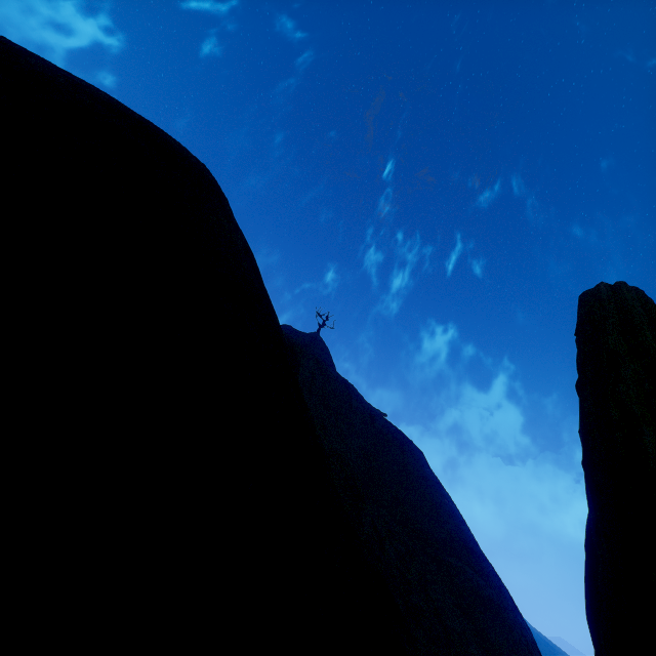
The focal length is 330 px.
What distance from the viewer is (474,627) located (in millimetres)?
11328

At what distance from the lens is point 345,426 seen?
16.3 meters

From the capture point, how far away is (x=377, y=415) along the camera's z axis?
2131 centimetres

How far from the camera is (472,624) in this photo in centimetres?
1138

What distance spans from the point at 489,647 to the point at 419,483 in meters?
7.50

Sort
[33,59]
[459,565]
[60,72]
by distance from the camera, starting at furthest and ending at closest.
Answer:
[459,565], [60,72], [33,59]

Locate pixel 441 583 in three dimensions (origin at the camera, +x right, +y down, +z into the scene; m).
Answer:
(4.08, 9.22, 11.83)

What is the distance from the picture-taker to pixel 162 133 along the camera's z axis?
113 inches

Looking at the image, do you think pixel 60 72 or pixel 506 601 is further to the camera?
pixel 506 601

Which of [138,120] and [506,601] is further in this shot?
[506,601]

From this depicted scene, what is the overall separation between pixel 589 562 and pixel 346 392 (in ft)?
56.0

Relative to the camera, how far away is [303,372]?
12656mm

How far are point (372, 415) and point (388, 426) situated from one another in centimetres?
144

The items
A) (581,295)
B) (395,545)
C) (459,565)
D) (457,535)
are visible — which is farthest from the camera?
(457,535)

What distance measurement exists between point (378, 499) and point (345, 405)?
475 cm

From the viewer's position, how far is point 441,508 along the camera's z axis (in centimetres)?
1800

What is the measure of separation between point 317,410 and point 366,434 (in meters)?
5.97

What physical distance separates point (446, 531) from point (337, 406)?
8539 millimetres

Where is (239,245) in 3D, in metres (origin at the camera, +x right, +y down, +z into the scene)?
(-0.86, -0.80, 3.20)

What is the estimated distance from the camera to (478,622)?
11781 millimetres

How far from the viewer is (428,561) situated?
40.9 feet

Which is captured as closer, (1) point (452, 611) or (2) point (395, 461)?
(1) point (452, 611)

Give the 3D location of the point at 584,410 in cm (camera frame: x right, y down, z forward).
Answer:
(86, 28, 110)
